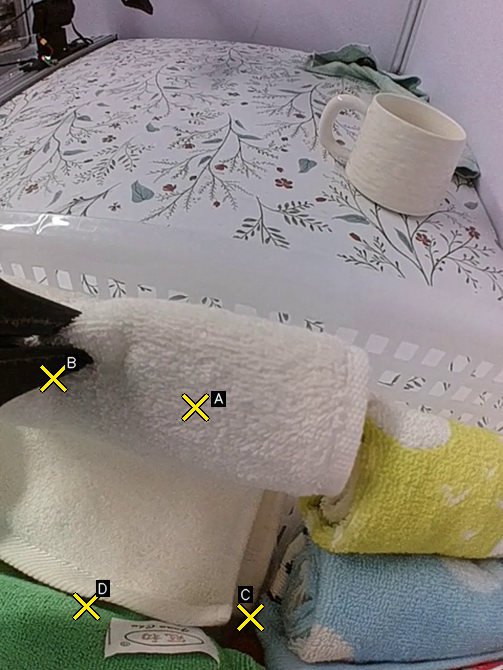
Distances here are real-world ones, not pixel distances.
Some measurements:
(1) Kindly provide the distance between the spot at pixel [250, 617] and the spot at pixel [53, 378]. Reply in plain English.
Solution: Close to 12.1 cm.
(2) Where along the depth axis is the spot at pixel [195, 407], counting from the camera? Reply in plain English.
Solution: Maybe 7.9 cm.
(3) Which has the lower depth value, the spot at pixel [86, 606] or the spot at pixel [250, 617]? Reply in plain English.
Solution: It's the spot at pixel [86, 606].
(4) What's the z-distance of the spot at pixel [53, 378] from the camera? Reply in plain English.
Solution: Approximately 7.5 cm.
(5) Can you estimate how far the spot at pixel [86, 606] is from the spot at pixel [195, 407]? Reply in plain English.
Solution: About 8.5 cm apart.
